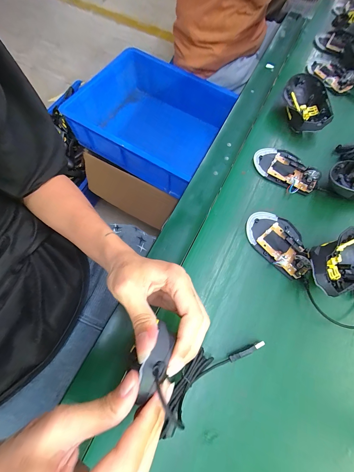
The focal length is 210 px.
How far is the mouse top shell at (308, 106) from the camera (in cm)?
39.6
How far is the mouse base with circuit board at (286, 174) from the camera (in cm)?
35.4
